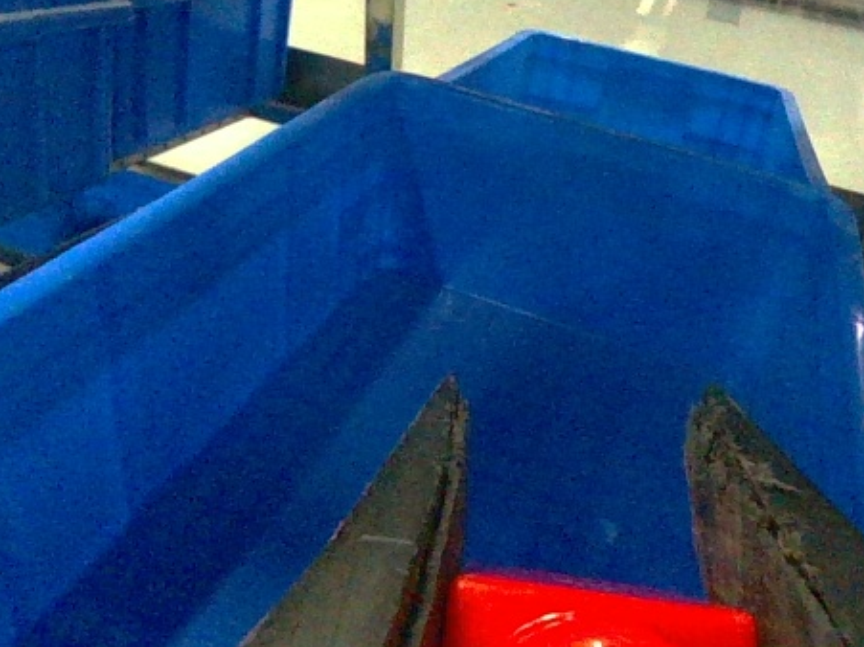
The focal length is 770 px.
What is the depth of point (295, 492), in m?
0.422
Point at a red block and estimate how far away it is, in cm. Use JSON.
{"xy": [600, 626], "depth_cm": 6.8}
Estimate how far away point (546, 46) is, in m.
0.946
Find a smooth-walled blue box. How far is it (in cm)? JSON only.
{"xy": [267, 368], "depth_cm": 47.9}
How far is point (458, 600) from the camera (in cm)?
8.1
